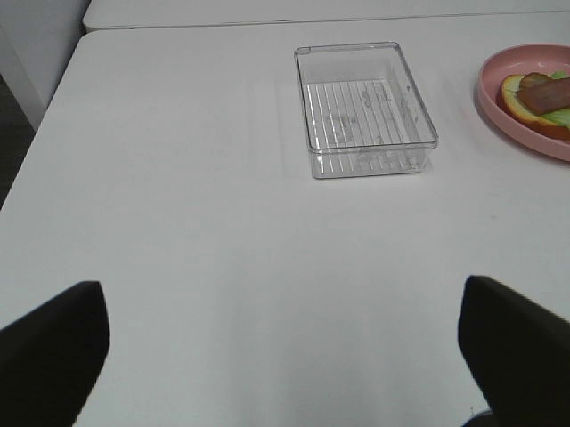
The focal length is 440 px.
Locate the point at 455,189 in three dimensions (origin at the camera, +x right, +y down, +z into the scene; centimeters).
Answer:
(18.2, -0.4, 46.7)

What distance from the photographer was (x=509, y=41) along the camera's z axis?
64.8cm

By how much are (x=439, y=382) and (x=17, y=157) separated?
1.732ft

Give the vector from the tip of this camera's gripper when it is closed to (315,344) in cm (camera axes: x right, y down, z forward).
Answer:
(2.7, 9.1, 23.9)

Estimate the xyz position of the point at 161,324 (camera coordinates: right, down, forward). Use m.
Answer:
(-0.103, 0.110, 0.373)

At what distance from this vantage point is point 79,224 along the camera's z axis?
44.3 centimetres

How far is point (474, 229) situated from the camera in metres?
0.433

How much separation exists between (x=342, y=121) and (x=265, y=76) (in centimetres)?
13.6

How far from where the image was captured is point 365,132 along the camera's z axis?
52.6 cm

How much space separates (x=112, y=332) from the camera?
1.213 ft

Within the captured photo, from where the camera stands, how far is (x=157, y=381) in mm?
344

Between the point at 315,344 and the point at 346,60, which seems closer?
the point at 315,344

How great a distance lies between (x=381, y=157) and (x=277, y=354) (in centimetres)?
22.9

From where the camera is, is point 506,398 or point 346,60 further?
point 346,60

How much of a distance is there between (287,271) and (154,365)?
13.5 centimetres

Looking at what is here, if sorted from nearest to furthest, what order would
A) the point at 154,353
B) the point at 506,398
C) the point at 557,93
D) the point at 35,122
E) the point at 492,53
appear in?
the point at 506,398 → the point at 154,353 → the point at 557,93 → the point at 35,122 → the point at 492,53

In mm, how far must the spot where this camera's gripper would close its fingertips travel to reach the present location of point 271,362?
252

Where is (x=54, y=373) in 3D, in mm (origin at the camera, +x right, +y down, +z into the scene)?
(-49, 38, 95)

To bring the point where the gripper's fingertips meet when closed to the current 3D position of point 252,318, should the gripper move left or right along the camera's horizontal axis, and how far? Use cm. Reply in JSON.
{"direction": "left", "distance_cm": 2.6}

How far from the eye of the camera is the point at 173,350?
1.176 feet

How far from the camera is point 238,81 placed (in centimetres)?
59.5

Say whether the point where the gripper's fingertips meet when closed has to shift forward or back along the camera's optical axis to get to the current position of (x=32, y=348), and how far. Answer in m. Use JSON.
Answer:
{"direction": "back", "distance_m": 0.034}

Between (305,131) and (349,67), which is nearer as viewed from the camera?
(305,131)

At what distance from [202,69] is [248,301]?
360 millimetres

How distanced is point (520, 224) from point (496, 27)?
0.381 metres

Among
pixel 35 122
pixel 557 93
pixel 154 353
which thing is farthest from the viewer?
pixel 35 122

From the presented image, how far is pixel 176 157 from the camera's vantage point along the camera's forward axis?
0.503 meters
